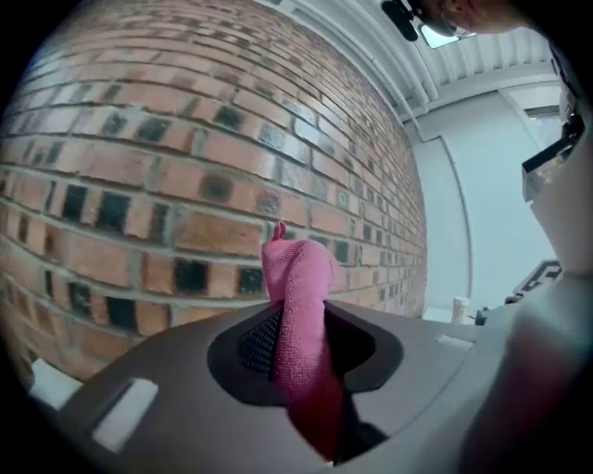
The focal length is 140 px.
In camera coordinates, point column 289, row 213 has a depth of 22.9 centimeters.
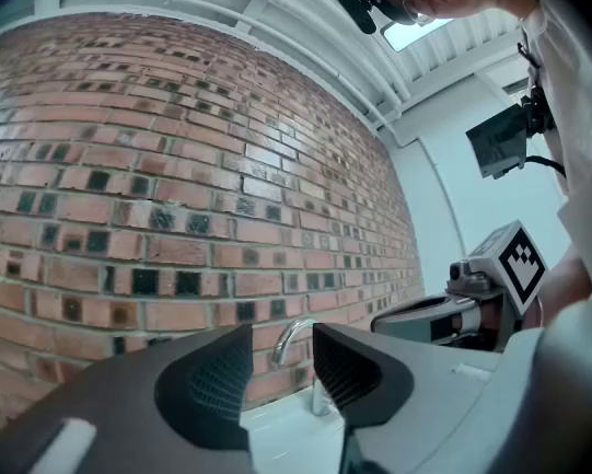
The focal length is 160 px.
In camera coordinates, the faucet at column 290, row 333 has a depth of 27.1 centimeters.
